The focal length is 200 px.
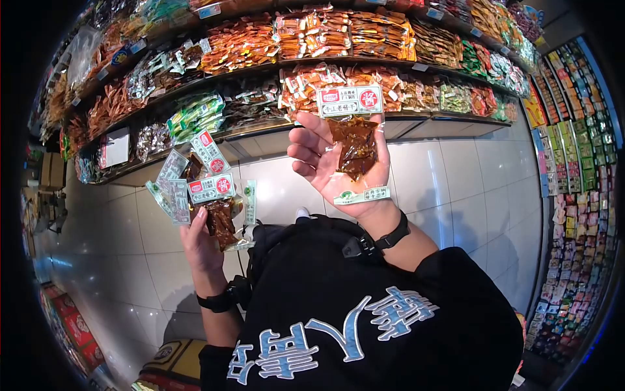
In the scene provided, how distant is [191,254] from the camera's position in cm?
23.6

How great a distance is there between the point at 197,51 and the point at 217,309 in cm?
83.2

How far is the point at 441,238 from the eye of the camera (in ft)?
5.335

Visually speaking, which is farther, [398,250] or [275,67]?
[275,67]

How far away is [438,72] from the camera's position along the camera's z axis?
0.883m

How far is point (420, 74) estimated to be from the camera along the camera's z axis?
2.893ft

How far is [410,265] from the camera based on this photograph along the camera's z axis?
31.2 centimetres

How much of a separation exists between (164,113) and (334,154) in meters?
1.033

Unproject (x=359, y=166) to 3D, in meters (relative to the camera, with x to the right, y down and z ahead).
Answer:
(0.040, -0.033, 0.231)

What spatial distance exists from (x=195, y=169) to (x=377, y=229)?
0.931ft

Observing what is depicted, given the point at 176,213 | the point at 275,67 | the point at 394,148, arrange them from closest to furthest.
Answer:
the point at 176,213
the point at 275,67
the point at 394,148

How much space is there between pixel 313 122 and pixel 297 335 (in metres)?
0.249

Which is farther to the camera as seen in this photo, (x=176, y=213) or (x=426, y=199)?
(x=426, y=199)

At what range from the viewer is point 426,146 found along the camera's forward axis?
1655mm

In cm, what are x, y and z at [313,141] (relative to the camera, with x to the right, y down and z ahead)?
(-1.4, -5.9, 22.2)

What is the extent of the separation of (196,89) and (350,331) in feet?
3.327

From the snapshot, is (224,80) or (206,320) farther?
(224,80)

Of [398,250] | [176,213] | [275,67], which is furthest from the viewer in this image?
[275,67]

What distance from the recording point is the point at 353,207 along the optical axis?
26.4 centimetres

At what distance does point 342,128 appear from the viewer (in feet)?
0.709

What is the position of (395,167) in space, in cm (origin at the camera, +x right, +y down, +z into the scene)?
(60.7, -23.3, 164.8)

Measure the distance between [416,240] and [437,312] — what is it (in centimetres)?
14.5

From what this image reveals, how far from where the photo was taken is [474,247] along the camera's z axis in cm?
170.3
